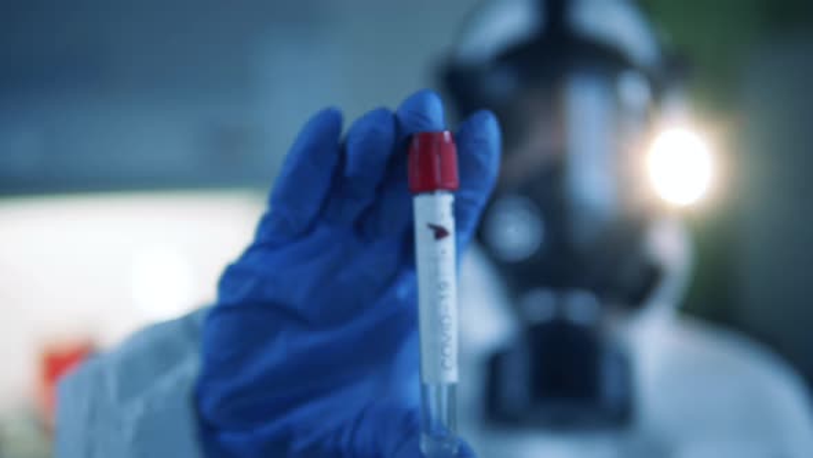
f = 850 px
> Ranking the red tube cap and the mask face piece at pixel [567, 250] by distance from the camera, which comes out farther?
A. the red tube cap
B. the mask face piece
B
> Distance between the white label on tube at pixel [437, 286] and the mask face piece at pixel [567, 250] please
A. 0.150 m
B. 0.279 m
B
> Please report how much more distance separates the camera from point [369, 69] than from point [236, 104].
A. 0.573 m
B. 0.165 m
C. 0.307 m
B
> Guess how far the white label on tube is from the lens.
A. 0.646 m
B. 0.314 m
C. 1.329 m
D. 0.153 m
B
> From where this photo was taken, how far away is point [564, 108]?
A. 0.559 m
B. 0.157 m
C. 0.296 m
A
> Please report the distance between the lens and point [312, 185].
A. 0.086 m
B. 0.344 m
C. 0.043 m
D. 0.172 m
B
